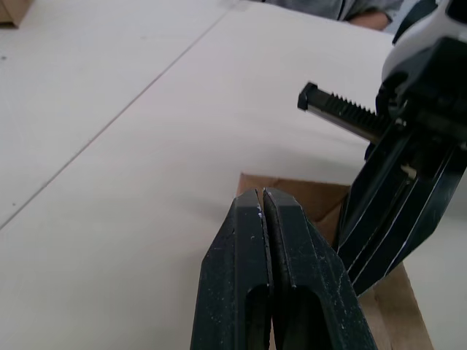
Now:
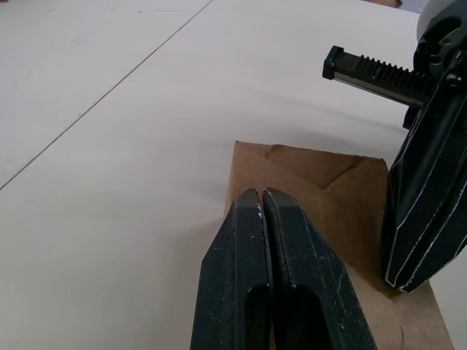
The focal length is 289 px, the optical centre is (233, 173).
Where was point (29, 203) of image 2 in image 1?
[33, 219]
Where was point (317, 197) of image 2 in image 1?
hidden
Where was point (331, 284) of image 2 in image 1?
on the gripper
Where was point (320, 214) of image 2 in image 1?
hidden
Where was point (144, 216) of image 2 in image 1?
[140, 231]
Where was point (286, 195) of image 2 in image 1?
on the gripper
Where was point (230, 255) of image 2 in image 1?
on the gripper
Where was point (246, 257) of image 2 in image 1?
on the gripper
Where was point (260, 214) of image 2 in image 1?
on the gripper
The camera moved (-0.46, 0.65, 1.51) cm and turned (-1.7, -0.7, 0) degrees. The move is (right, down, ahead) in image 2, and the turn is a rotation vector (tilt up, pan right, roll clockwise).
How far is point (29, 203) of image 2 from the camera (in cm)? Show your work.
In image 1: (33, 219)
Lens distortion: small
Corrected for the turn = (33, 219) rotated by (1.7, 0.7, 0) degrees = (39, 210)
Shift in x = 39 - 29 = 10 px
Pixels from centre = 39 - 233 = -194 px
Depth = (focal length * move right - pixels from centre * move ahead) / shift = (289 * (-0.46) - (-194) * 1.51) / 10 = (-132.94 - (-292.94)) / 10 = 160 / 10 = 16.0 cm
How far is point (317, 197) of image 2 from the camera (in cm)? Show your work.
In image 1: hidden, so can't triangulate
Estimated depth: about 11.1 cm
